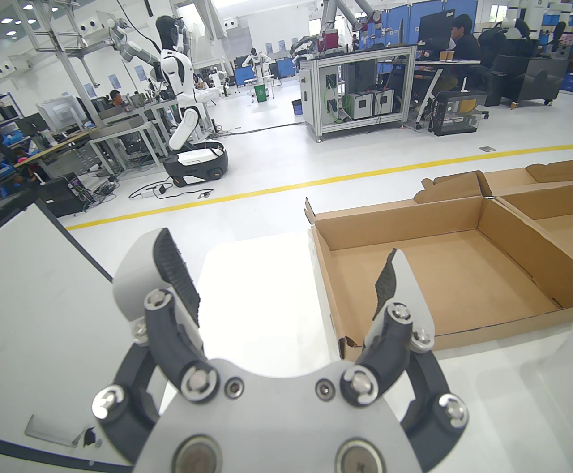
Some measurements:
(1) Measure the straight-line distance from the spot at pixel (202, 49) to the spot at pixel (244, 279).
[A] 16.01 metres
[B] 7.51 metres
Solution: [B]
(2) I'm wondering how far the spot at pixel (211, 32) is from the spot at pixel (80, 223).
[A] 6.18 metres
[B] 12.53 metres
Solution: [A]
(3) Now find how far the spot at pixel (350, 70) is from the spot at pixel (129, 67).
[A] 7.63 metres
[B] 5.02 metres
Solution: [B]
